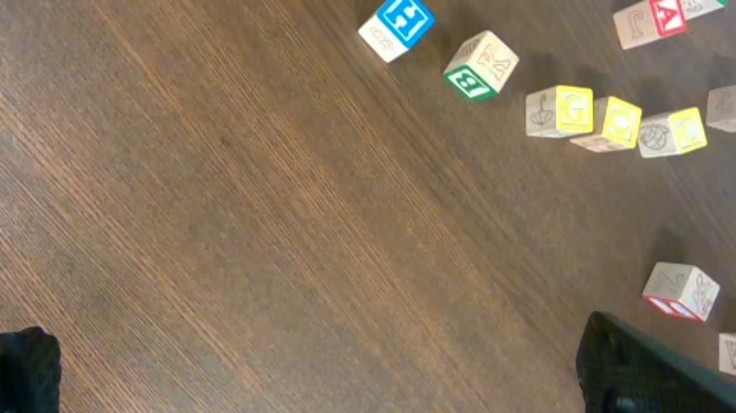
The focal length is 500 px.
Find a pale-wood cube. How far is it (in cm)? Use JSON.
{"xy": [613, 137], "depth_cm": 34.4}
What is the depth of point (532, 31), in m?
0.37
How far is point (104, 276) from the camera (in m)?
0.28
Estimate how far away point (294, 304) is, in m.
0.31
